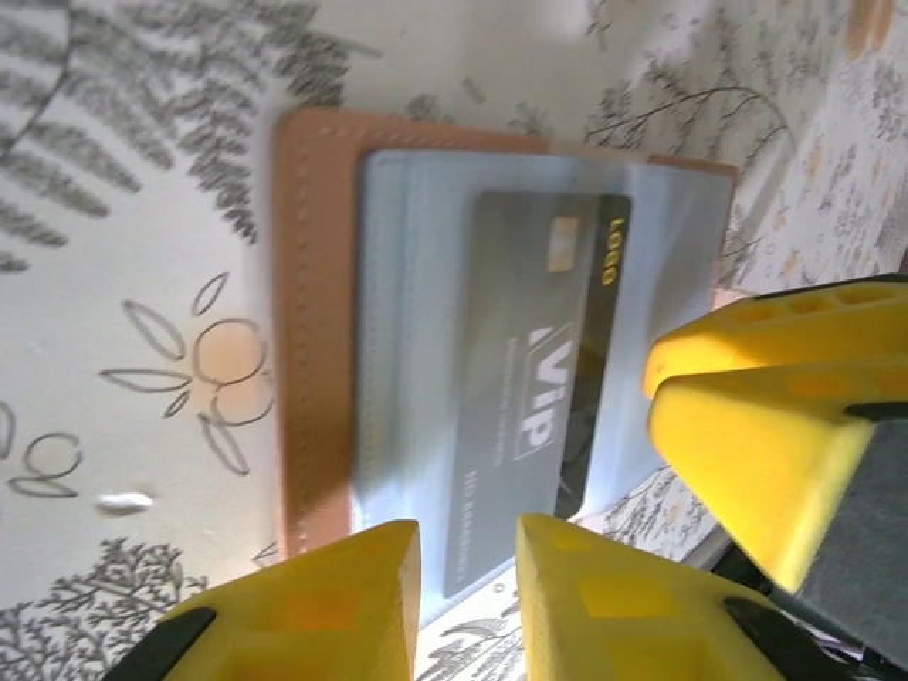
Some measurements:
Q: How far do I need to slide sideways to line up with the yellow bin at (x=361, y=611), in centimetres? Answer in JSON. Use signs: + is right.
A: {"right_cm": null}
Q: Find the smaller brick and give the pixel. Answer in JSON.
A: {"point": null}
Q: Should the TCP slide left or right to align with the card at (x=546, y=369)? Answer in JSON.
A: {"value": "right"}
